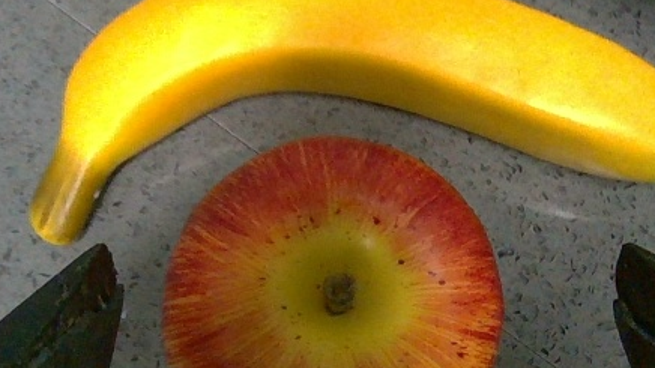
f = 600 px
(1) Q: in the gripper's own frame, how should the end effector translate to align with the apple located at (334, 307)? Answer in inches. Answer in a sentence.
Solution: The sideways and vertical offset from the gripper's axis to the apple located at (334, 307) is 0.1 inches left and 0.4 inches down.
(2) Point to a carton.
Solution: The camera can't see the carton from here.
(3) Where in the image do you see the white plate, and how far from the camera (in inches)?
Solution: I can't find the white plate in this picture.
